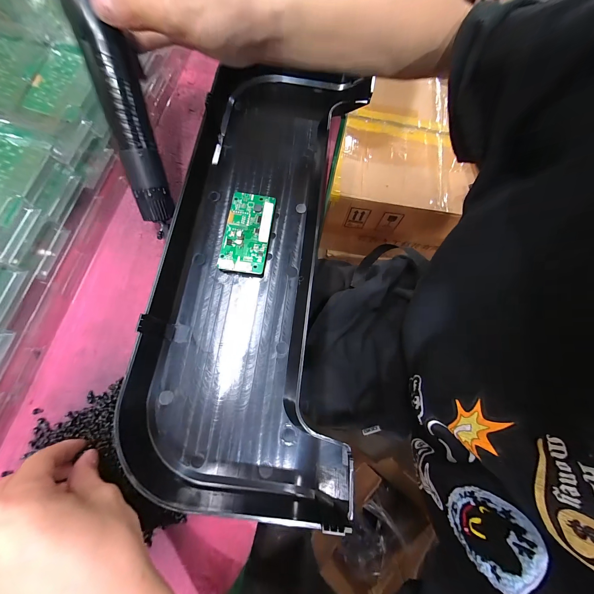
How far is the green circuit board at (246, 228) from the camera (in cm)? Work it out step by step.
Opposite edges: (253, 193), (239, 273)
Real size ≈ 8.9 cm
Apparent size = √((253 - 239)² + (273 - 193)²) = 81 px
Focal length ≈ 250 px
Depth = focal length · real size / apparent size = 250 · 8.9 / 81 = 27.5 cm
